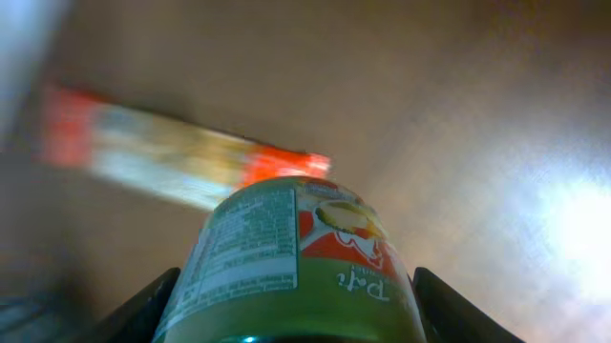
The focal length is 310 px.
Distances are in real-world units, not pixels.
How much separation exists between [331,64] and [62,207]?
37.8cm

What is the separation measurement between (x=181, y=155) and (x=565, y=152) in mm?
363

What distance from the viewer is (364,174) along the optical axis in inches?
12.34

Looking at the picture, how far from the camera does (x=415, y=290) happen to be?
0.306 ft

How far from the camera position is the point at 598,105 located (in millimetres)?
268

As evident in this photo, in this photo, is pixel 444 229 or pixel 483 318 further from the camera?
pixel 444 229

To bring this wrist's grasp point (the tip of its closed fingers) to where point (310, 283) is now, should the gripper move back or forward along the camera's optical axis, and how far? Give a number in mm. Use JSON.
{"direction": "back", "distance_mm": 32}

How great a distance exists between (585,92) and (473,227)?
0.496ft

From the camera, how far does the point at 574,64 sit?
26.6cm

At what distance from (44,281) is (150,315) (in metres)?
0.473

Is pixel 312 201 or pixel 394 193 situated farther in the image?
pixel 394 193

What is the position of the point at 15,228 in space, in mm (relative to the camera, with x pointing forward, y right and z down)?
(410, -384, 77)

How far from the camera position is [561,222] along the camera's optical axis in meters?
0.286

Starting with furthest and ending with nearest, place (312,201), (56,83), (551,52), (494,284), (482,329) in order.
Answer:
(56,83)
(494,284)
(551,52)
(312,201)
(482,329)

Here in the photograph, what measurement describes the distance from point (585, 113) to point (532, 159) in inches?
2.21

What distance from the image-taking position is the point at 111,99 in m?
0.357

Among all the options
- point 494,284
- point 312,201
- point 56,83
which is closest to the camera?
point 312,201

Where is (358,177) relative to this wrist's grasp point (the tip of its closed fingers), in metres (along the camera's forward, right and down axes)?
(0.220, 0.057, -0.028)

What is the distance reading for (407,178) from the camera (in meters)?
0.306

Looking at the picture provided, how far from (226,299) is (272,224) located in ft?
0.068

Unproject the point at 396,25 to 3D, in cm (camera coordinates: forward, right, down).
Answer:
(28.9, 8.8, -13.7)

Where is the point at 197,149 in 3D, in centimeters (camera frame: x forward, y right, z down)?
(31.3, -10.7, -2.2)

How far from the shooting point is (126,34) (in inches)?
13.50

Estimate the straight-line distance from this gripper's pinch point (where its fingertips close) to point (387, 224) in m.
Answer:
0.238

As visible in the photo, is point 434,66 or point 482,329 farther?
point 434,66

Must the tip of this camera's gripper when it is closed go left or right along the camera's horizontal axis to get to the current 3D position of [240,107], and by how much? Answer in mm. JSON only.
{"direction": "left", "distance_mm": 66}

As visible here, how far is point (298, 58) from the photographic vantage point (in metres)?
0.311
